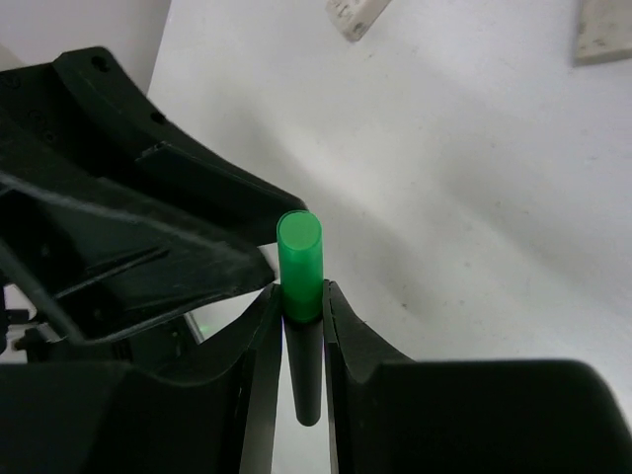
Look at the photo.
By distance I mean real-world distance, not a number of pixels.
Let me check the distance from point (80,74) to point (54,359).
301 millimeters.
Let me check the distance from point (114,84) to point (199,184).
56 millimeters.
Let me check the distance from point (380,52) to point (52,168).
201 millimeters.
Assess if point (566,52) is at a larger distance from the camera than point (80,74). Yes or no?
Yes.
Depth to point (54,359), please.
350 millimeters.
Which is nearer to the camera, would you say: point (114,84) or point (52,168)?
Point (52,168).
